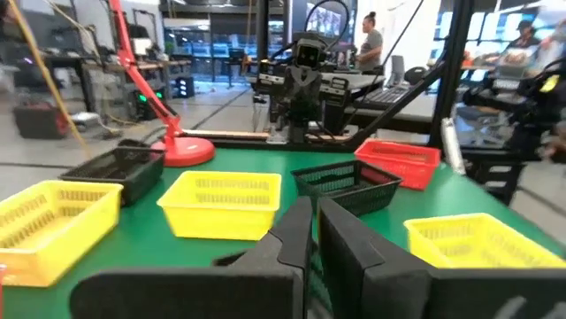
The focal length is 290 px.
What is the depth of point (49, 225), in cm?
38.9
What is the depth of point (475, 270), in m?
0.035
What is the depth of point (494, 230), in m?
0.326
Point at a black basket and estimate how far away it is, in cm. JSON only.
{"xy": [120, 171], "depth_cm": 56.5}
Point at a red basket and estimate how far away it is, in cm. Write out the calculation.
Position in the image: (409, 164)
Opposite edges: (360, 159), (433, 170)
Size in the image = √((433 - 360)² + (170 - 159)²) = 74 px
Physical size ≈ 13.3 cm
Depth = focal length × physical size / size in the image = 290 × 13.3 / 74 = 52.1 cm
